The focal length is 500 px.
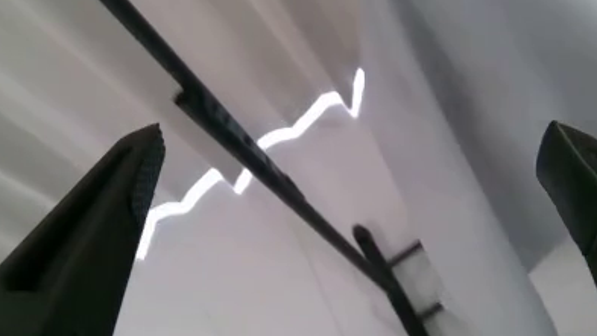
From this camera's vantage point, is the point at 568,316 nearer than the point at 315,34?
Yes

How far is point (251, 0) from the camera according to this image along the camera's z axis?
3.965ft

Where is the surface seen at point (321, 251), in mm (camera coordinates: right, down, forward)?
(58, 210, 1258)

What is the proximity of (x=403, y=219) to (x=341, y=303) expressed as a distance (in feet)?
0.817

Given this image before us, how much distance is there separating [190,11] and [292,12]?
25.8 centimetres

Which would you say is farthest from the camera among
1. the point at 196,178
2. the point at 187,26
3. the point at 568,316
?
the point at 196,178

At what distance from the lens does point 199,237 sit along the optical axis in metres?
1.459

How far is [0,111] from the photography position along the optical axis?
1.112 m

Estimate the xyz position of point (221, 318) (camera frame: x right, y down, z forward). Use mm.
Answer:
(-198, 385, 1286)

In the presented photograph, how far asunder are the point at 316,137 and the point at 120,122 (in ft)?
1.782

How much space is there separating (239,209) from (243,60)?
432mm

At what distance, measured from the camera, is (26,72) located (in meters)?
1.075

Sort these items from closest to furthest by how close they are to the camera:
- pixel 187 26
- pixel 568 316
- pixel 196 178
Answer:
pixel 568 316
pixel 187 26
pixel 196 178

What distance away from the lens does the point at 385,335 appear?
1.085 m

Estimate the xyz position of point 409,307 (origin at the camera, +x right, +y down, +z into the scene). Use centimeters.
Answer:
(23.7, 29.8, 106.2)

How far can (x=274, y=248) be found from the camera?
4.354ft

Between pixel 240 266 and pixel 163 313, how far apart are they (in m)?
0.255

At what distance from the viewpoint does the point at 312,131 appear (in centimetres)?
148.2

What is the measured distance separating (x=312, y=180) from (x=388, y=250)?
1.035 ft

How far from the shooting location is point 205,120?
588 mm

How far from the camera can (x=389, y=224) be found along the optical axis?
1218mm

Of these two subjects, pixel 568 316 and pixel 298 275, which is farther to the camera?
pixel 298 275

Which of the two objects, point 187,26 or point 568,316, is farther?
point 187,26
